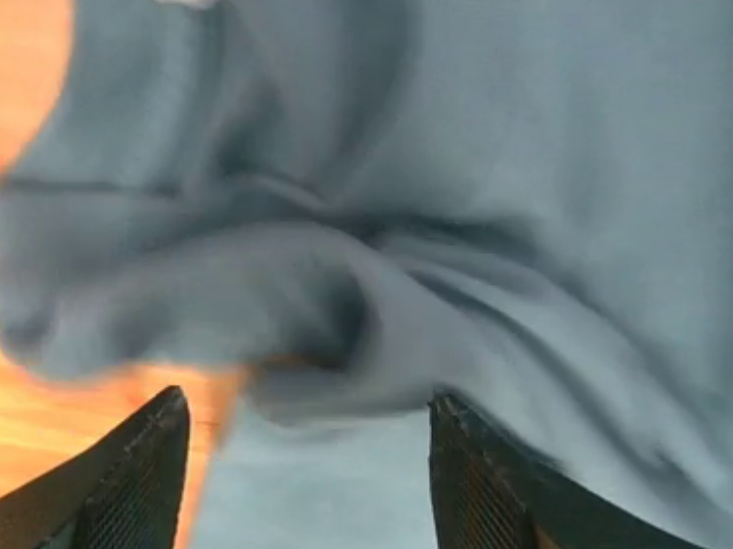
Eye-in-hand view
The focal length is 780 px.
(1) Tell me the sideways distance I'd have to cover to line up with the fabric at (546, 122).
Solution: 4.7 cm to the right.
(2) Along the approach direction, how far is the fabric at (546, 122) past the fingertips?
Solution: 4.7 cm.
